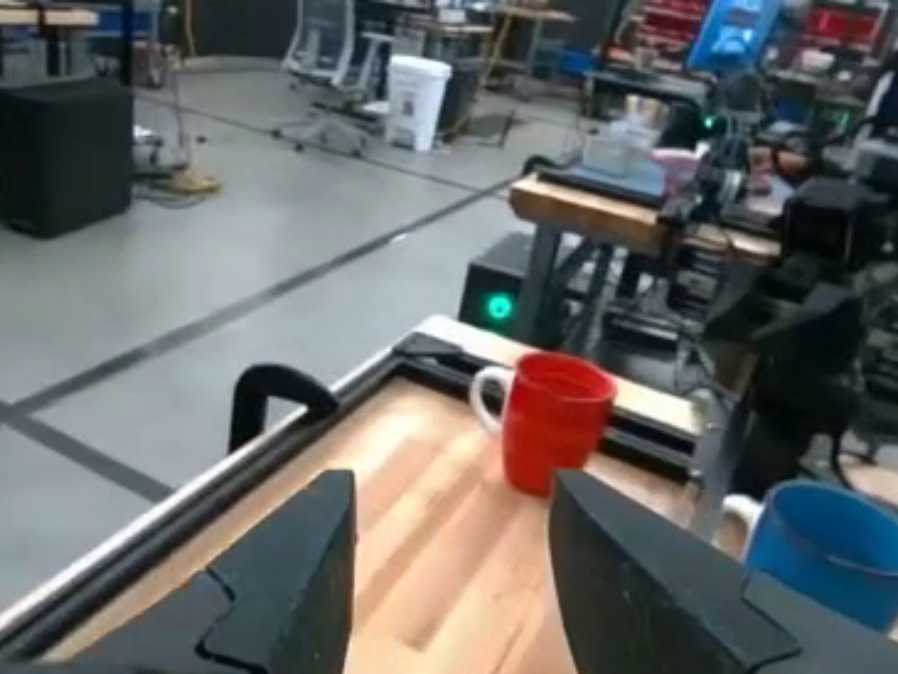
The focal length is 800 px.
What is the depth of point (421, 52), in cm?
575.2
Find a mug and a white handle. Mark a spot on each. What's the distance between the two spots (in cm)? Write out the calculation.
Mug: at (559, 389), depth ≈ 69.8 cm
White handle: at (493, 375), depth ≈ 70.3 cm
Difference in the image plane ≈ 5.9 cm
Depth difference = 70.3 − 69.8 = 0.5 cm
Straight-line distance = √(difference in the image plane² + depth difference²) = √(5.9² + 0.5²) = 5.9 cm
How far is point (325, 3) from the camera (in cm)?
547.5
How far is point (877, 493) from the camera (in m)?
0.771
